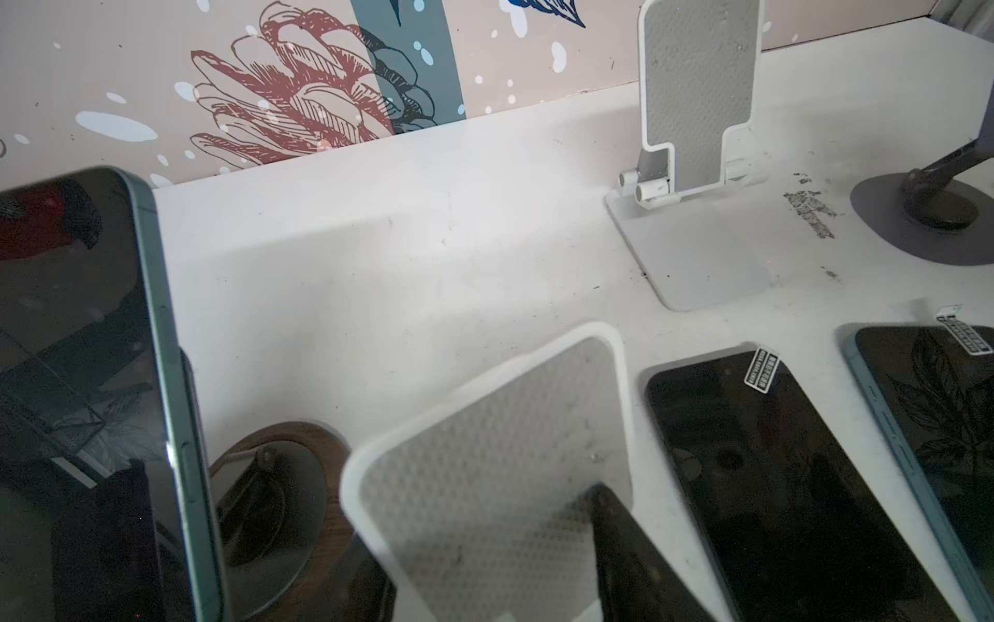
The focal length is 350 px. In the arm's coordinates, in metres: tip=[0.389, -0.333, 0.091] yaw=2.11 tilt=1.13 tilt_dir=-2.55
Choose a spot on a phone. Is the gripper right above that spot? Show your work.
Phone: at (81, 377)
Going straight down, the gripper lands at: (511, 541)
Gap right in the image ≈ -0.127 m
Gap up in the image ≈ 0.034 m
Image right, in the arm's axes = (cos(yaw), sin(yaw)) = (cos(2.11), sin(2.11)) = (-0.513, 0.858)
Image up, in the arm's axes = (-sin(yaw), cos(yaw)) = (-0.858, -0.513)
Move = gap right * image right + gap up * image up = -0.127 * (-0.513, 0.858) + 0.034 * (-0.858, -0.513) = (0.036, -0.126) m
New position = tip + move = (0.389, -0.333) + (0.036, -0.126) = (0.425, -0.459) m
Length of the move = sqrt(0.036^2 + (-0.126)^2) = 0.131 m
Lined up (within 0.02 m)? 0.131 >= 0.02, so no
